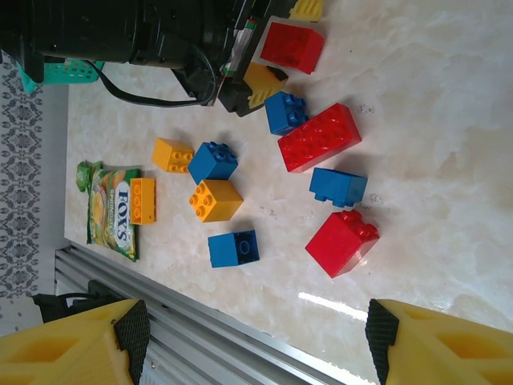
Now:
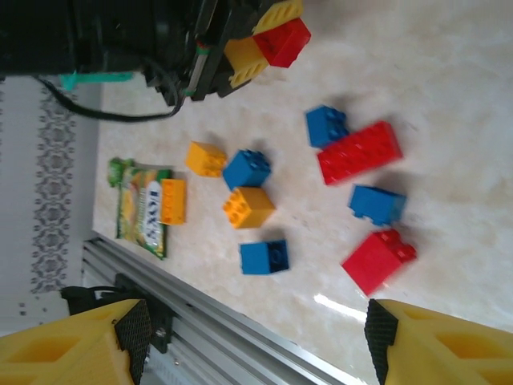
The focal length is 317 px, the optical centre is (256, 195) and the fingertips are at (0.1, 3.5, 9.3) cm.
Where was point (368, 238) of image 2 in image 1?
[329, 220]
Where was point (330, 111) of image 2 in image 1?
[288, 97]
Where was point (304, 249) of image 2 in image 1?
[273, 238]
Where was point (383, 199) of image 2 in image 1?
[343, 180]
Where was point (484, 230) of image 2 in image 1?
[438, 204]
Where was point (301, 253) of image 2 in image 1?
[270, 243]
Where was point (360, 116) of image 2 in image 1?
[319, 102]
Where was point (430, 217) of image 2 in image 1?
[388, 196]
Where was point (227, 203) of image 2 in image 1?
[193, 196]
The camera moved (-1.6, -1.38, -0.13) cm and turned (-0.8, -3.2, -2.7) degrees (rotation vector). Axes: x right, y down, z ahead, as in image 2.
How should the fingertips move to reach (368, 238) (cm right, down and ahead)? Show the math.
Same point in image 1: (329, 220)
Lens distortion: small
Corrected for the turn = (329, 220) rotated by (0.8, 3.2, 2.7) degrees = (347, 220)
Shift in x = 347 - 368 = -21 px
Pixels from centre = 347 - 256 = 91 px
Depth = (focal length × move right - pixels from centre × move ahead) / shift = (317 × (-1.6) - 91 × (-0.13)) / (-21) = (-507.2 - (-11.83)) / (-21) = -495.37 / (-21) = 23.6 cm
Right of the camera = (x - centre x) × depth / focal length = (368 - 256) × 23.6 / 317 = 8.3 cm
Down from the camera = (y - centre y) × depth / focal length = (238 - 195) × 23.6 / 317 = 3.2 cm
From the fingertips = (right, down, depth) - fingertips = (8.3, 3.2, 23.6) - (0.1, 3.5, 9.3) = (8.2, -0.3, 14.3) cm
Would the fingertips close on that exact spot? no
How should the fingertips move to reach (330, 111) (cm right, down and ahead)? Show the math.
Same point in image 1: (288, 97)
Lens distortion: small
Corrected for the turn = (288, 97) rotated by (0.8, 3.2, 2.7) degrees = (311, 93)
Shift in x = 311 - 330 = -19 px
Pixels from centre = 311 - 256 = 55 px
Depth = (focal length × move right - pixels from centre × move ahead) / shift = (317 × (-1.6) - 55 × (-0.13)) / (-19) = (-507.2 - (-7.15)) / (-19) = -500.05 / (-19) = 26.3 cm
Right of the camera = (x - centre x) × depth / focal length = (330 - 256) × 26.3 / 317 = 6.1 cm
Down from the camera = (y - centre y) × depth / focal length = (111 - 195) × 26.3 / 317 = -7.0 cm
From the fingertips = (right, down, depth) - fingertips = (6.1, -7.0, 26.3) - (0.1, 3.5, 9.3) = (6.0, -10.5, 17.0) cm
Would the fingertips close on that exact spot? no
